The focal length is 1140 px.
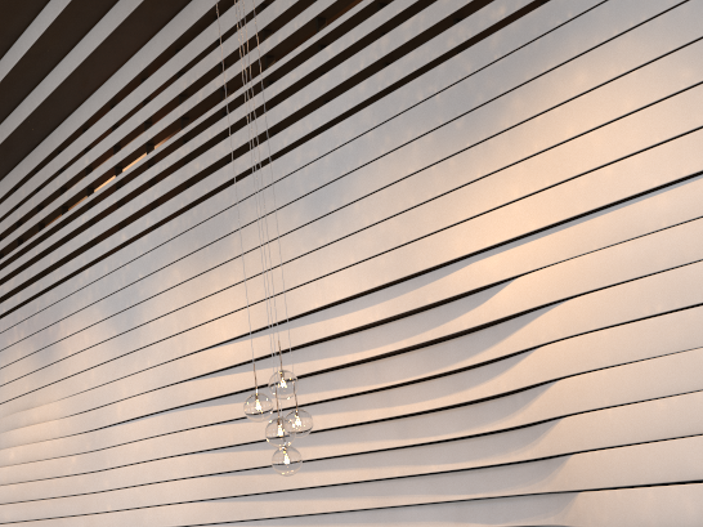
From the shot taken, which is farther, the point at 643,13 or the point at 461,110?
the point at 461,110

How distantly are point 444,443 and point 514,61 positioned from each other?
228cm

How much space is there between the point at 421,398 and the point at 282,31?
8.51ft

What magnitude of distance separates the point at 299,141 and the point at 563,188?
2264mm

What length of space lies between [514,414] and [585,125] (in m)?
1.56

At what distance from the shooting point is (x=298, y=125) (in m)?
7.29

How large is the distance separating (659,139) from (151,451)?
5015 mm

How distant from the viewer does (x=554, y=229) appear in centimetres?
561

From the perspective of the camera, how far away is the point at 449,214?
20.2ft

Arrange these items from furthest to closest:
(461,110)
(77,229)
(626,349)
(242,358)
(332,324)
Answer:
(77,229) > (242,358) > (332,324) > (461,110) > (626,349)

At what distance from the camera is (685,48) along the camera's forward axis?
5.07 meters

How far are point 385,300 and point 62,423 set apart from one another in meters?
4.55

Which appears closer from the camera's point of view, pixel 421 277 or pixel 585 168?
pixel 585 168

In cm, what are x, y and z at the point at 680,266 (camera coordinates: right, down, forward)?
(139, 2, 506)

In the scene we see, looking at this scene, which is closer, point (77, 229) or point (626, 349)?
point (626, 349)

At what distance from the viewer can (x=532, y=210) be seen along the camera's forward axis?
5.70 metres

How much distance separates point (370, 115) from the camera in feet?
22.0

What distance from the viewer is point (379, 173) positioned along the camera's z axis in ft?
21.8

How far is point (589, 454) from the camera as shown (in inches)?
209

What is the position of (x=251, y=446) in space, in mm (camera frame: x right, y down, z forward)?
(-694, 1282, 7890)

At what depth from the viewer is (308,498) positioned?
299 inches

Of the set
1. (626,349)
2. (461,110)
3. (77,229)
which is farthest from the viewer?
(77,229)

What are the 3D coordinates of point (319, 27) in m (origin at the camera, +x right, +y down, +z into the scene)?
(-0.21, -1.45, 7.32)
